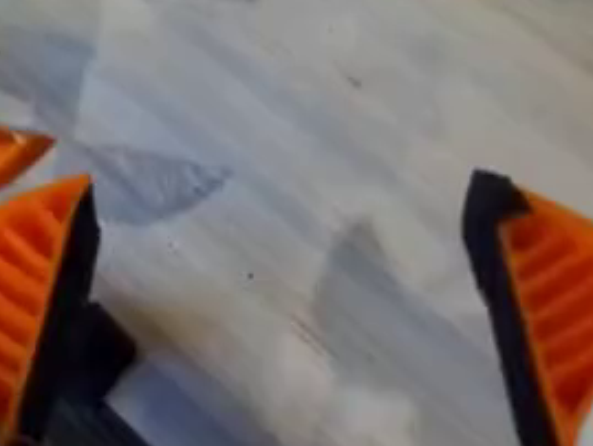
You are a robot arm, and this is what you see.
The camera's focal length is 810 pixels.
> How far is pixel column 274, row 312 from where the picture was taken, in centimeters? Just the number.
45.4
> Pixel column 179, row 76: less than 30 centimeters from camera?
no
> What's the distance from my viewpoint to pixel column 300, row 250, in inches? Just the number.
17.7
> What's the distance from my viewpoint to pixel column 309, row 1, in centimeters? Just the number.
44.2
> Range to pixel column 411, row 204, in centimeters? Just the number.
43.5
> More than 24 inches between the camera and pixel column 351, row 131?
no
